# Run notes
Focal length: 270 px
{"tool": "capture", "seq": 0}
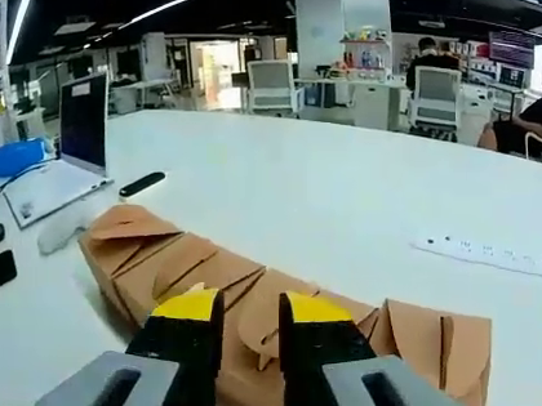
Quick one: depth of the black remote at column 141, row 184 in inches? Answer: 20.6 in, roughly.
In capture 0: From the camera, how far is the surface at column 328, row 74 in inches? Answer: Roughly 129.2 in.
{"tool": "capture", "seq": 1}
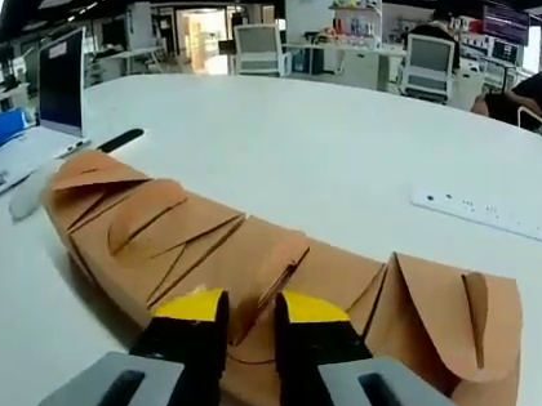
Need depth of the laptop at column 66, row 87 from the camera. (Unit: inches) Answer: Its depth is about 17.8 in.
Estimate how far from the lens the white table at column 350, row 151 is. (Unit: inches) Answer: 17.3 in or so.
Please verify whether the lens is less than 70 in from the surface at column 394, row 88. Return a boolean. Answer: False
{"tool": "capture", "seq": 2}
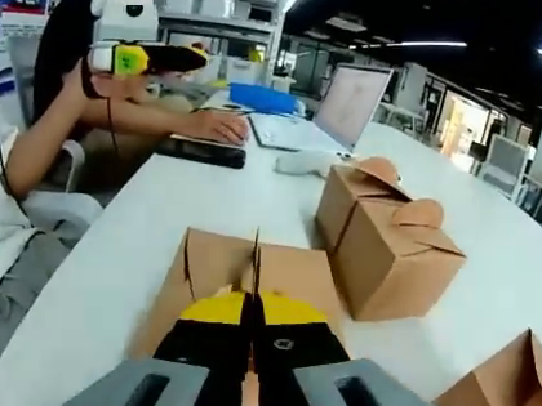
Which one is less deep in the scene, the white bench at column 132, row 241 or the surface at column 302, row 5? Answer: The white bench at column 132, row 241 is nearer.
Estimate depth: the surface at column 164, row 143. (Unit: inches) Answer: Maybe 19.3 in.
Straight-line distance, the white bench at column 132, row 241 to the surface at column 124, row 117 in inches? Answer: About 15.1 in, straight-line.
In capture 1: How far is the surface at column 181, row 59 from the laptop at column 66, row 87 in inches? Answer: My estimate is 204.4 in.
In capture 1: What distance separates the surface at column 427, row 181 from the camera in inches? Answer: I'd estimate 14.2 in.
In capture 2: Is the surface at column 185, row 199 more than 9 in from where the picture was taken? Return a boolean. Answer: True
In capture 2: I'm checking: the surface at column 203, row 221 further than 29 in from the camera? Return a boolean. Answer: False
